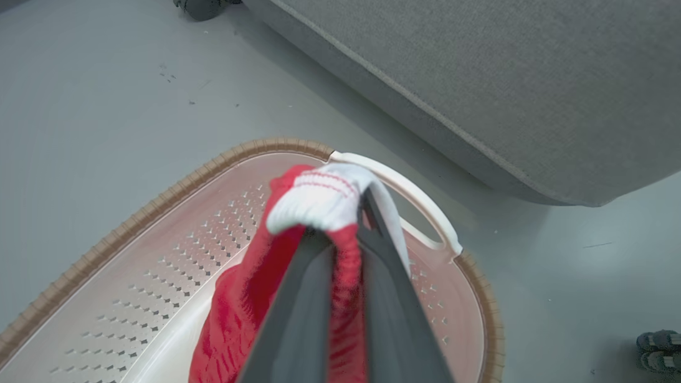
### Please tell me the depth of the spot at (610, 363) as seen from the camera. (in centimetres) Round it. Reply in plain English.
37 cm from the camera.

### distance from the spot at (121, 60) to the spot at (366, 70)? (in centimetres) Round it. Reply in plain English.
The distance is about 35 cm.

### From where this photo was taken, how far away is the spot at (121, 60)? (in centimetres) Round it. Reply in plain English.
41 cm from the camera.

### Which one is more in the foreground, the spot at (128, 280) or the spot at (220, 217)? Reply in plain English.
The spot at (128, 280) is nearer.

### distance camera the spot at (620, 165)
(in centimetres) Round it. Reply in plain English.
Roughly 24 cm.

